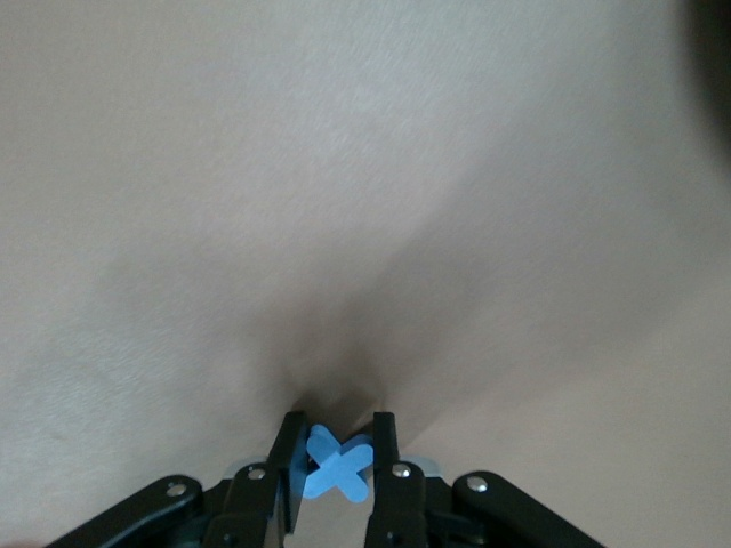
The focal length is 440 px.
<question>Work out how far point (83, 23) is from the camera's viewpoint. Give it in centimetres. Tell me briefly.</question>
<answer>From the lens, point (83, 23) is about 13.4 cm away.</answer>
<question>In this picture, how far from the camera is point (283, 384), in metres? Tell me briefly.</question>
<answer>In camera coordinates, point (283, 384) has a depth of 0.155 m.</answer>
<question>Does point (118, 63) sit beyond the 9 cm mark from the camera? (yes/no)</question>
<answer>yes</answer>
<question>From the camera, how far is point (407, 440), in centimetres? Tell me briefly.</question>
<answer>The camera is separated from point (407, 440) by 16.3 cm.</answer>
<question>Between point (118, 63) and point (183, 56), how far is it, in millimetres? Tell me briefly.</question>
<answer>distance from point (183, 56) to point (118, 63) is roughly 20 mm</answer>
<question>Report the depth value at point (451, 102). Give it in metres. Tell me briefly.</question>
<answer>Point (451, 102) appears at a camera distance of 0.147 m.</answer>
